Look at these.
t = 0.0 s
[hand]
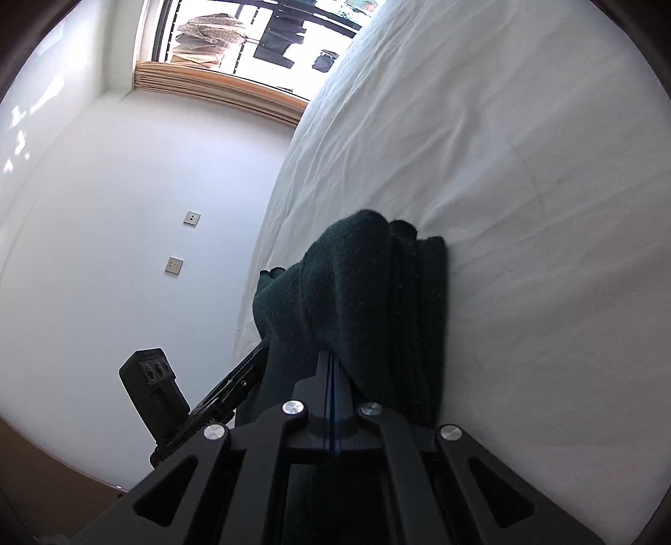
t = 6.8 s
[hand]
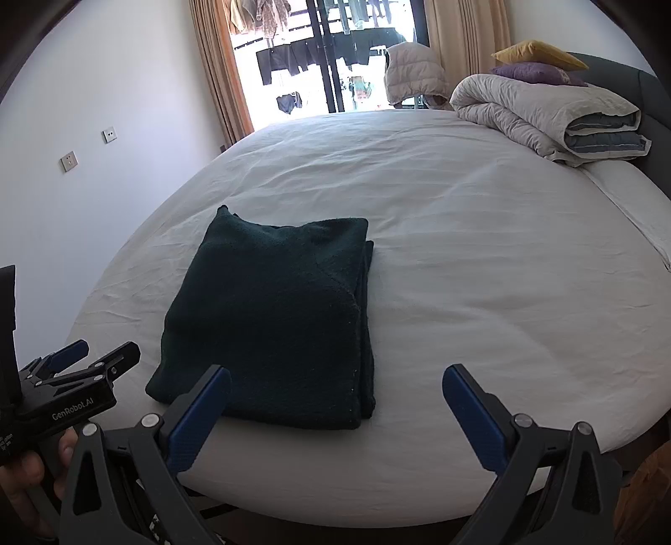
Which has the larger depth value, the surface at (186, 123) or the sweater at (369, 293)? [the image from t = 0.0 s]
The surface at (186, 123).
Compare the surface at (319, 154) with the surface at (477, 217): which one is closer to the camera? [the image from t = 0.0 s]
The surface at (477, 217).
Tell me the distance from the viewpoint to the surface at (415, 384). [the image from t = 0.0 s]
9.0cm.
